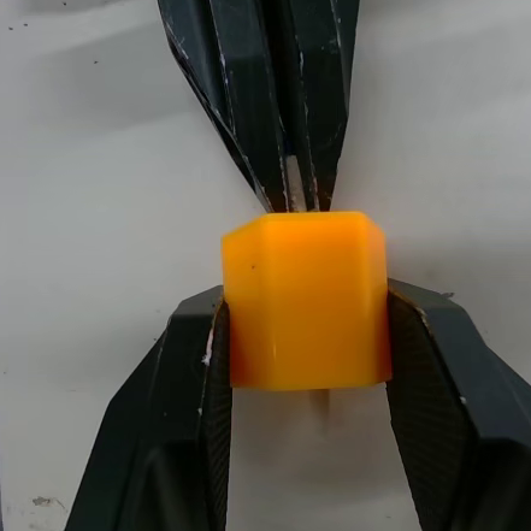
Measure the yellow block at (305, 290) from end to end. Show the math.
Physical size ≈ 2.9 cm
Edge pixels: (302, 213), (309, 388)
Size in the image = √((309 − 302)² + (388 − 213)²) = 175 px
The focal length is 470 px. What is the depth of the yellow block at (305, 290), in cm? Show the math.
Depth = focal length × physical size ÷ size in the image = 470 × 2.9 ÷ 175 = 7.8 cm
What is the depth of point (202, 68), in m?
0.09
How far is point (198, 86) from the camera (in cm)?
9.1
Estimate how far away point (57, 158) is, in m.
0.12
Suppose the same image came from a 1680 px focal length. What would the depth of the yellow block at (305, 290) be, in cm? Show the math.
Depth = focal length × physical size ÷ size in the image = 1680 × 2.9 ÷ 175 = 27.8 cm
